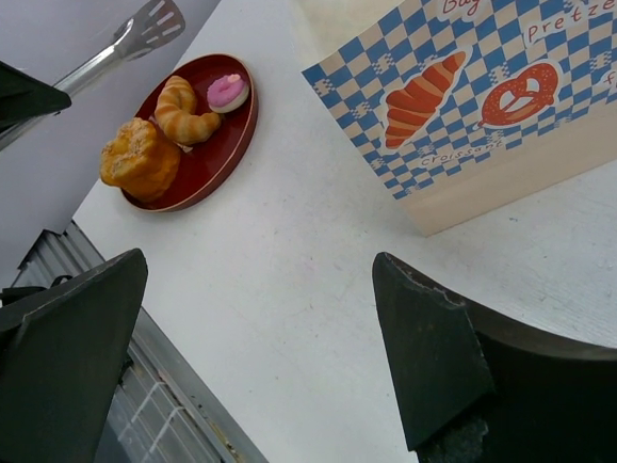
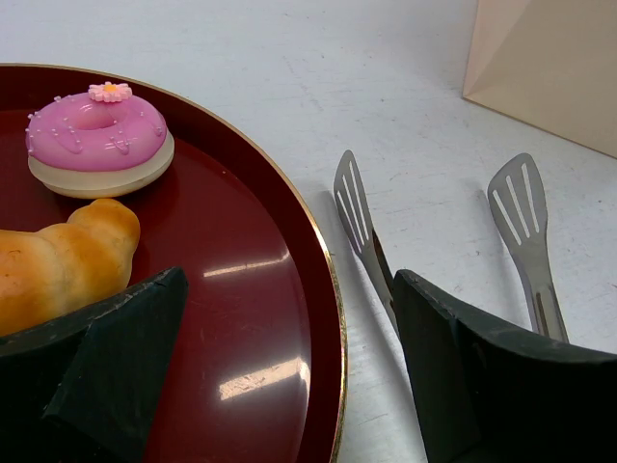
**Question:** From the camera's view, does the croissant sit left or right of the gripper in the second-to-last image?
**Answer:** right

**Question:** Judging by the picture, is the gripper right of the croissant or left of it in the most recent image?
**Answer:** right

